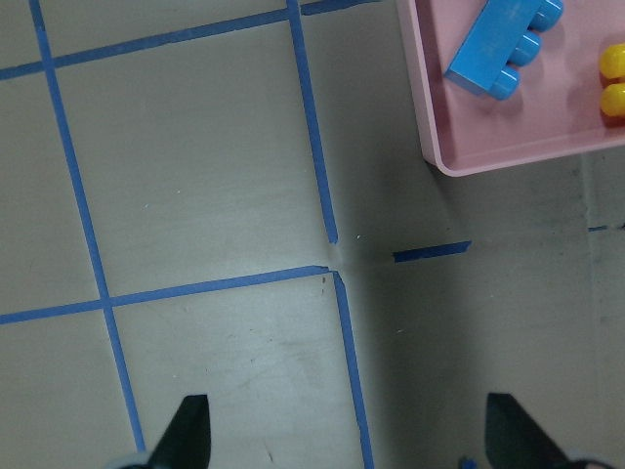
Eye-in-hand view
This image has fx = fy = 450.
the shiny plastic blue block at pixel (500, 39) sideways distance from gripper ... right: 13.8 centimeters
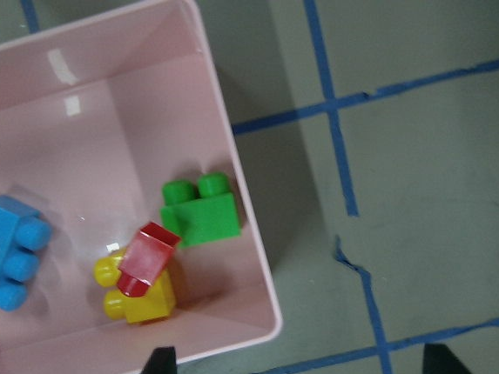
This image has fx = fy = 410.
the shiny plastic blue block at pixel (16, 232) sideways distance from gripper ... left: 22.7 centimeters
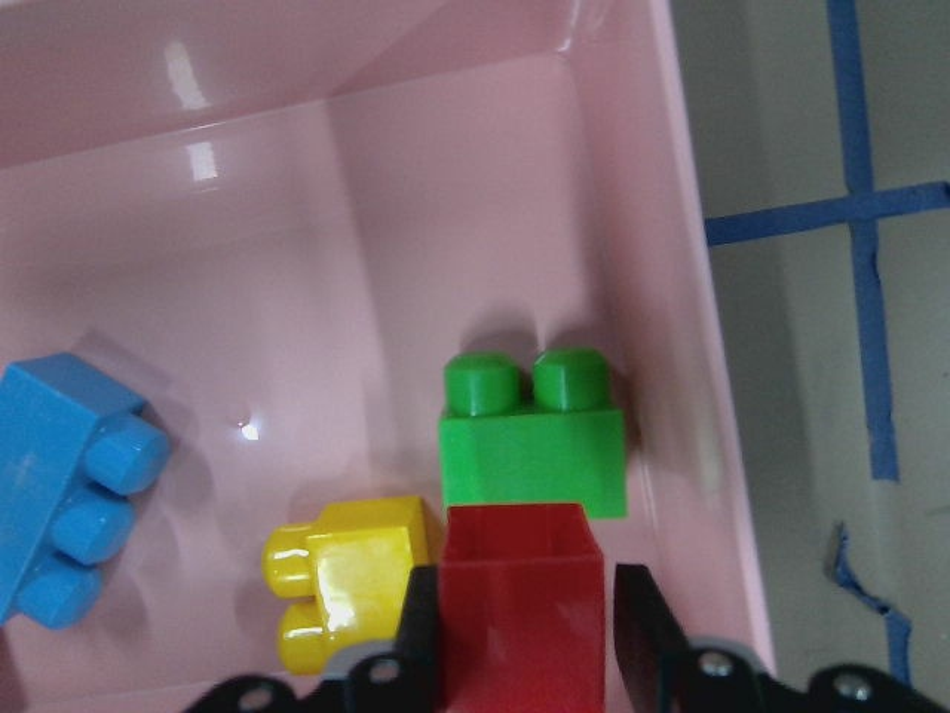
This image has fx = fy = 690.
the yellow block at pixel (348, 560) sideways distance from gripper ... left: 5.8 centimeters
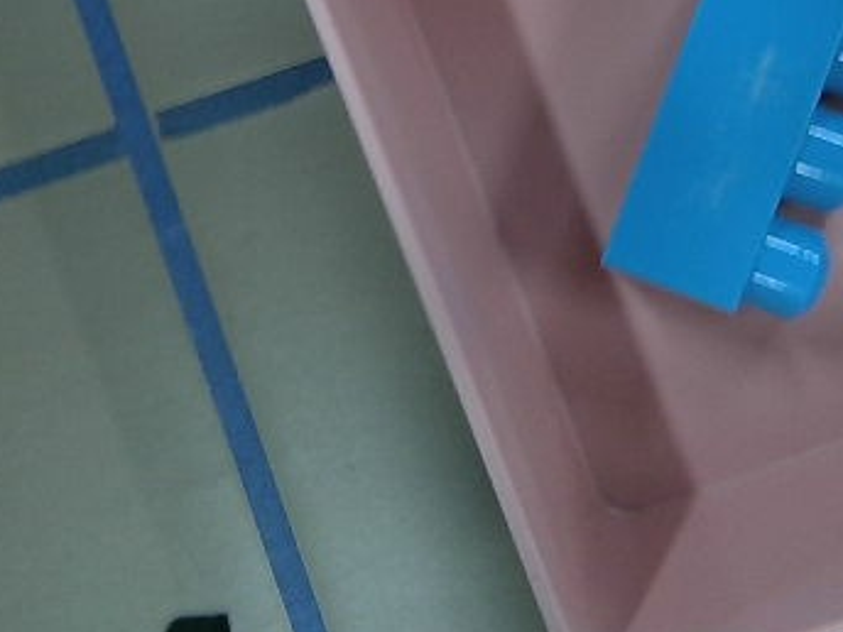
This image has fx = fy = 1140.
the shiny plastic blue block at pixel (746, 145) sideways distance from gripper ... right: 5.1 centimeters
